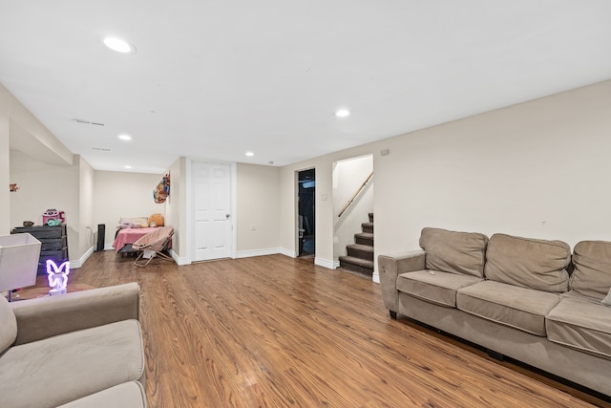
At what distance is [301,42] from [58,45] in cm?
155

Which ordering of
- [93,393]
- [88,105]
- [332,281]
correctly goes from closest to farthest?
1. [93,393]
2. [88,105]
3. [332,281]

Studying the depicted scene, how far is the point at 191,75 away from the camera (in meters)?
2.02

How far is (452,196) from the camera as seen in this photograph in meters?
3.13

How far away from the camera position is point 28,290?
214cm

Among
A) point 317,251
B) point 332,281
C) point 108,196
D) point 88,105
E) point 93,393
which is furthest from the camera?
point 108,196

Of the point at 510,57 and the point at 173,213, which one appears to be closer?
the point at 510,57

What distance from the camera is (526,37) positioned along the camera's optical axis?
1603 millimetres

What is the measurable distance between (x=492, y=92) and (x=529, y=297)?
1777 millimetres

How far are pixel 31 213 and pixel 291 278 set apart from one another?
495 centimetres

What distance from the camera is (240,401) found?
160cm

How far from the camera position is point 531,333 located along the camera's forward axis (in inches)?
72.2

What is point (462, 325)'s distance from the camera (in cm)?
221

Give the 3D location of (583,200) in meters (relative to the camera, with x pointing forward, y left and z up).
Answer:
(2.25, -2.42, 0.03)

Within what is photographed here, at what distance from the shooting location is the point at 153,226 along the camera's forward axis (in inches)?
273

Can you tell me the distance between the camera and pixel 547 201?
2438 mm

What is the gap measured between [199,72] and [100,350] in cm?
188

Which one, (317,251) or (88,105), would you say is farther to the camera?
(317,251)

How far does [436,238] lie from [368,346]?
1.51 metres

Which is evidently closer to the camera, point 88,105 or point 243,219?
point 88,105

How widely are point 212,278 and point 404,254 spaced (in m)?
3.07

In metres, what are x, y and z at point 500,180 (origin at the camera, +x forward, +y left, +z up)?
(2.74, -2.07, 0.25)

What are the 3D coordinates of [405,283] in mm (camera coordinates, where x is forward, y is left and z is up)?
(2623, -1015, -806)
